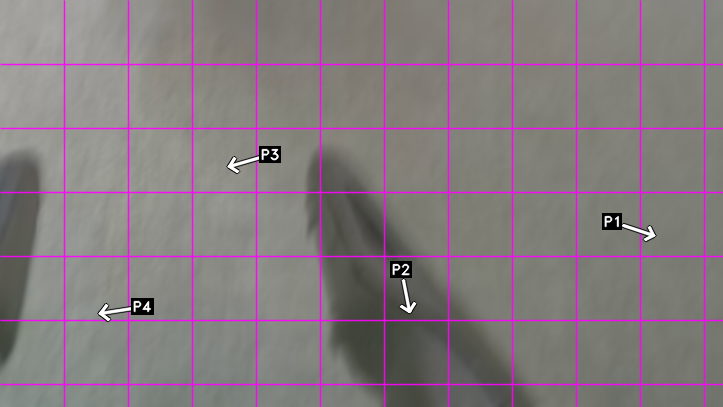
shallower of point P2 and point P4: point P2
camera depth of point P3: 16.9 cm
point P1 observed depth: 21.1 cm
